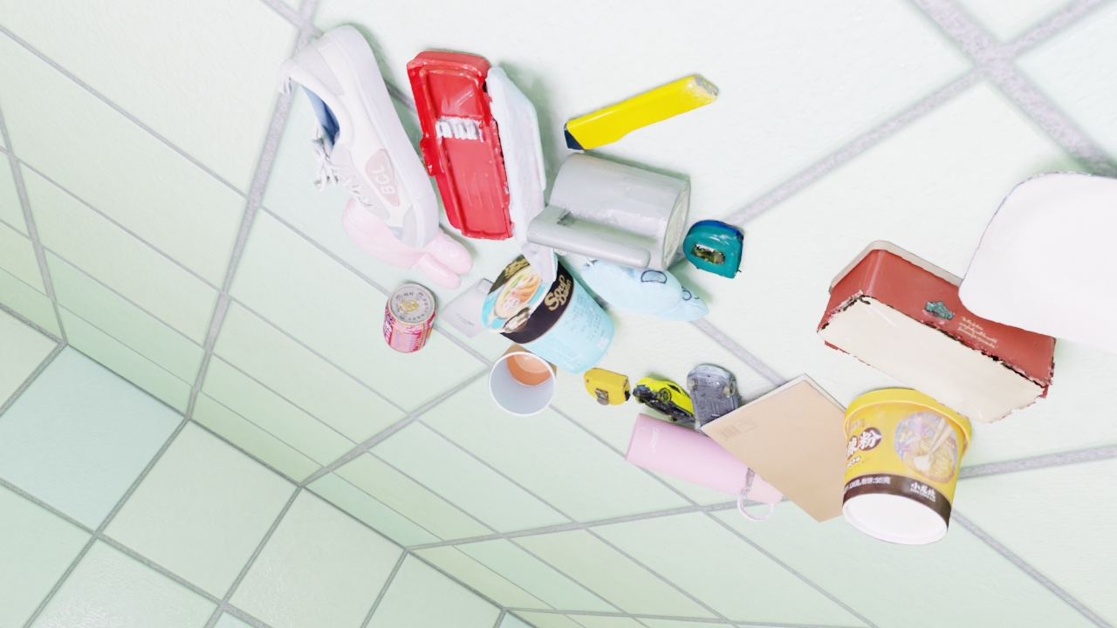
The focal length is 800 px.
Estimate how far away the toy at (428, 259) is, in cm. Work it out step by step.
Edges: (343, 213), (471, 270)
True size ≈ 16.1 cm
Size in pixels = √((471 - 343)² + (270 - 213)²) = 140 px
Depth = focal length × true size / size in pixels = 800 × 16.1 / 140 = 92.0 cm
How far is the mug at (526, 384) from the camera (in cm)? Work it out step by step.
Edges: (492, 366), (552, 398)
True size ≈ 8.2 cm
Size in pixels = √((552 - 492)² + (398 - 366)²) = 68 px
Depth = focal length × true size / size in pixels = 800 × 8.2 / 68 = 96.5 cm
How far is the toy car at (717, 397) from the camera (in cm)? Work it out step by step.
Edges: (701, 363), (701, 430)
True size ≈ 7.8 cm
Size in pixels = 430 - 363 = 67 px
Depth = focal length × true size / size in pixels = 800 × 7.8 / 67 = 93.1 cm
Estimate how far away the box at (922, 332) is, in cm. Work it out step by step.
Edges: (832, 281), (1047, 390)
True size ≈ 19.8 cm
Size in pixels = √((1047 - 832)² + (390 - 281)²) = 241 px
Depth = focal length × true size / size in pixels = 800 × 19.8 / 241 = 65.7 cm
